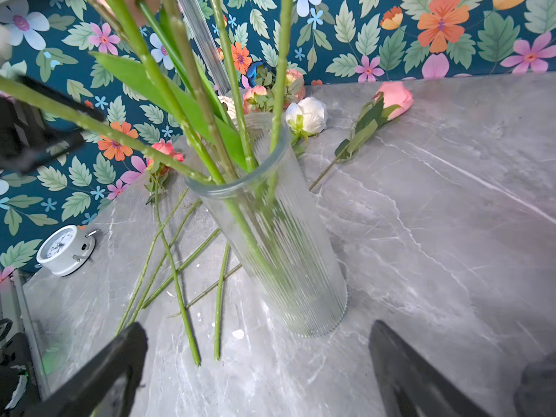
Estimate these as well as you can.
- How should I move — left/right, up/down — so the gripper aims at the pink rose? [m]
- right by 0.219 m; up by 0.053 m
- Tell me whether the jaws would still fall short of the pink rose once pushed 0.6 m along their axis. Yes or no?
- no
